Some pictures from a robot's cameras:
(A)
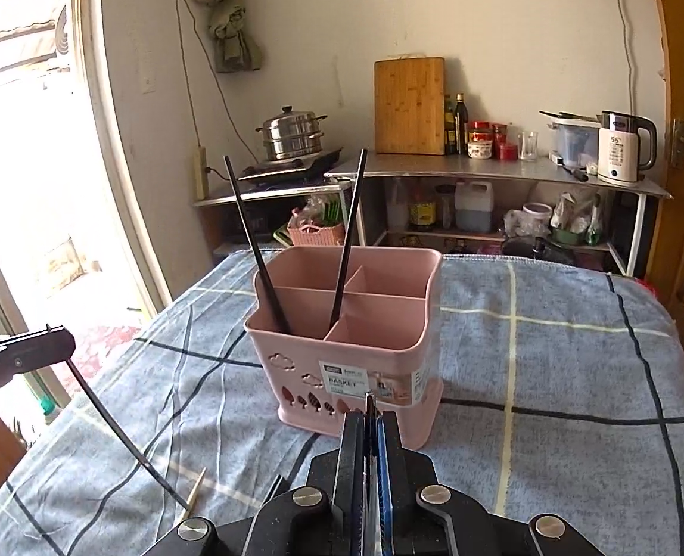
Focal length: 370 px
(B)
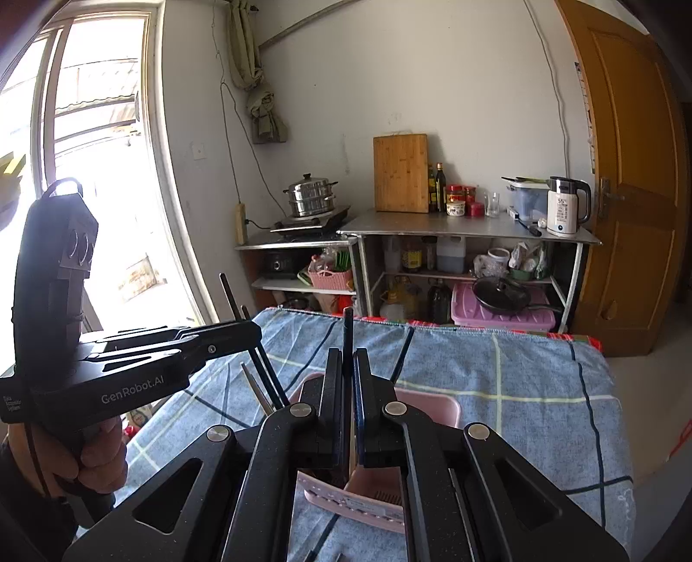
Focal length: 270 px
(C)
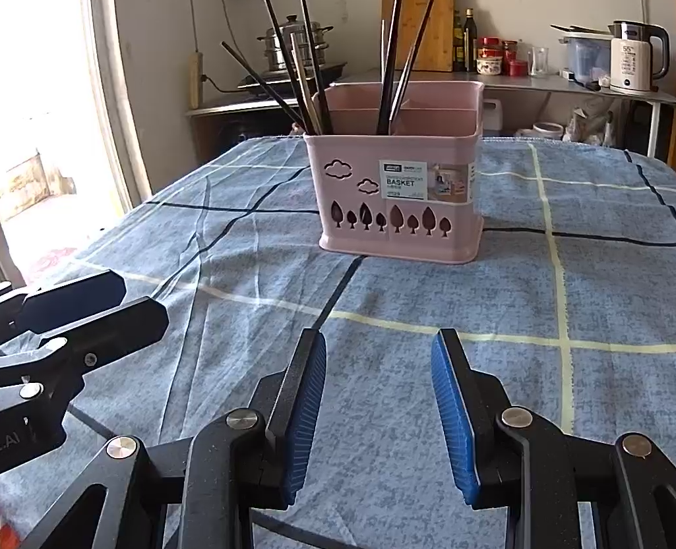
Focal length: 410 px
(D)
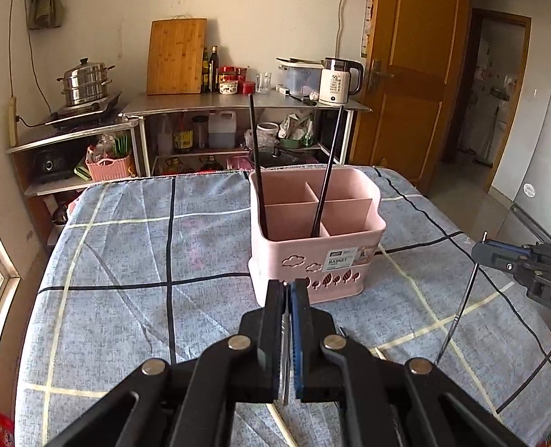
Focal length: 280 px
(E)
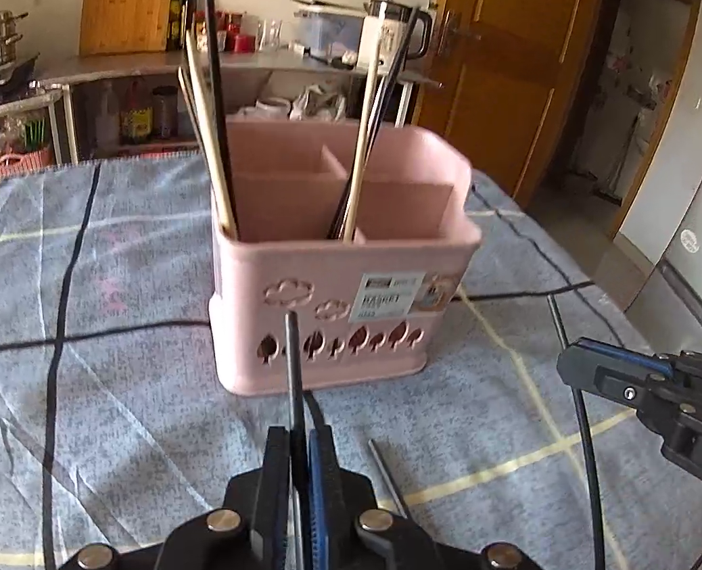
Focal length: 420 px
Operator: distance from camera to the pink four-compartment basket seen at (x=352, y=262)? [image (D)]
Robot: 1.1 ft
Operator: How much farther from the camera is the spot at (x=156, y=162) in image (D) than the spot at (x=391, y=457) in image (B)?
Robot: 4.4 ft
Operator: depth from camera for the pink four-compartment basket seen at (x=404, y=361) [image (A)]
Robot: 0.8 ft
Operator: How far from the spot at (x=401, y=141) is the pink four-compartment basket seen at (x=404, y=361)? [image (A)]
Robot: 4.7 ft
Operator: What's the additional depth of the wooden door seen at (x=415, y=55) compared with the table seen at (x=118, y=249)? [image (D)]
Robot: 2.8 ft
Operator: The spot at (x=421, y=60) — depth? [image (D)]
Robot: 4.2 ft
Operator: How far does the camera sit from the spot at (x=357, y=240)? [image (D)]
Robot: 1.0 ft
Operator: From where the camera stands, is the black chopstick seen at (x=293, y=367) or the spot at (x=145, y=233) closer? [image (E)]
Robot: The black chopstick seen at (x=293, y=367)
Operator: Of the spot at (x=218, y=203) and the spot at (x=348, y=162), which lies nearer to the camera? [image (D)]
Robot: The spot at (x=218, y=203)
